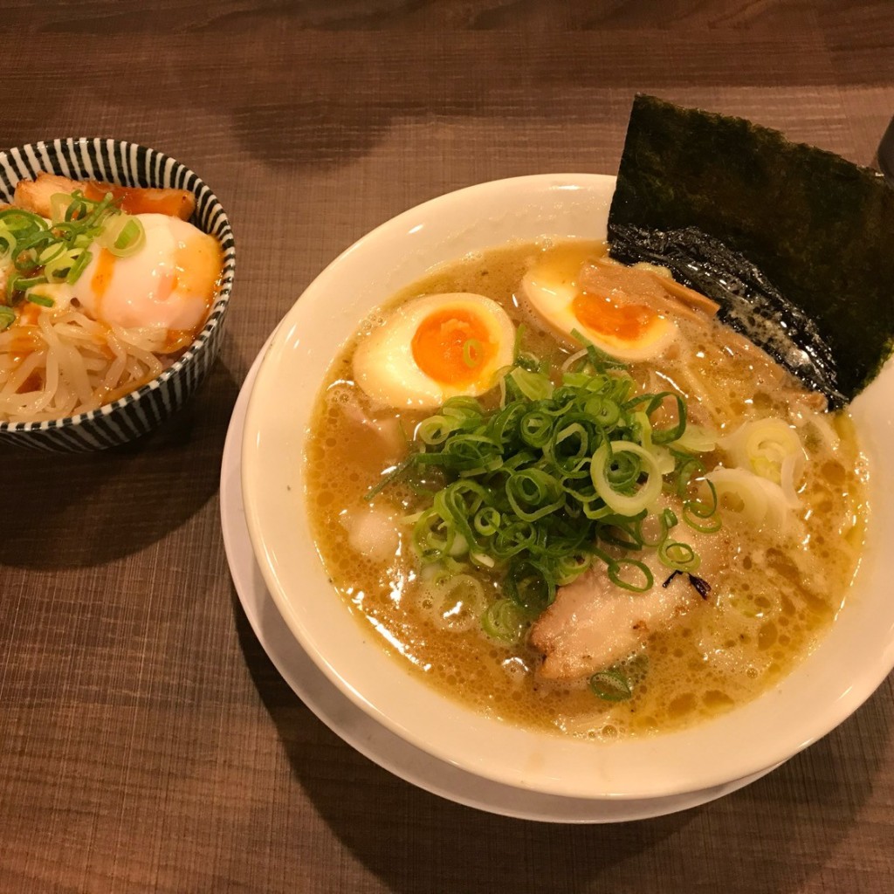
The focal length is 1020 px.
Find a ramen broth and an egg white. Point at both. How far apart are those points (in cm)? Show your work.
Ramen broth: pixel (677, 654), depth ≈ 28.4 cm
Egg white: pixel (400, 364), depth ≈ 32.2 cm
Difference across the image ≈ 11.6 cm
Depth difference = 32.2 - 28.4 = 3.8 cm
Total distance = √(difference across the image² + depth difference²) = √(11.6² + 3.8²) = 12.2 cm
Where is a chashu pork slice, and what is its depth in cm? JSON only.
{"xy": [620, 611], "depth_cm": 28.6}
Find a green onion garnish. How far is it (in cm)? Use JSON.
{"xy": [553, 480], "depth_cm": 28.1}
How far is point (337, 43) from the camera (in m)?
0.442
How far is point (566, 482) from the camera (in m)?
0.283
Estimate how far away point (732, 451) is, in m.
0.310
